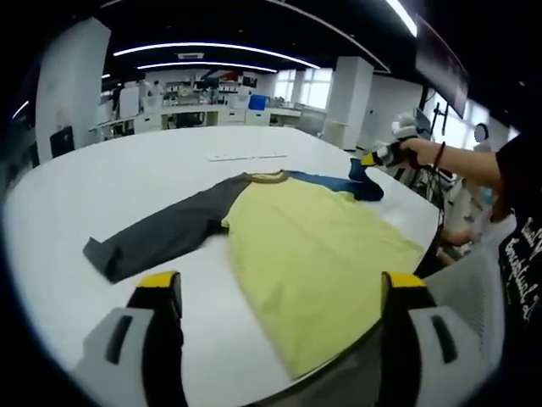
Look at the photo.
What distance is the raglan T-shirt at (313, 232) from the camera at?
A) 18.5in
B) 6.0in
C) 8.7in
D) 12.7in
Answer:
D)
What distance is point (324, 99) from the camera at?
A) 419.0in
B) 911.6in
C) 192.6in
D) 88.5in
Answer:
C)
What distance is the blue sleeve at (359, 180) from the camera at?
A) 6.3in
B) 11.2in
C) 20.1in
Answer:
C)
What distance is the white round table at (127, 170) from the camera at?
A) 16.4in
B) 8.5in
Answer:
A)
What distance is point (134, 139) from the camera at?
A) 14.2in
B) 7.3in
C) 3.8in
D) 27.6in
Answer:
D)
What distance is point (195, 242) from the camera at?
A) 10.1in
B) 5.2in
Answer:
A)
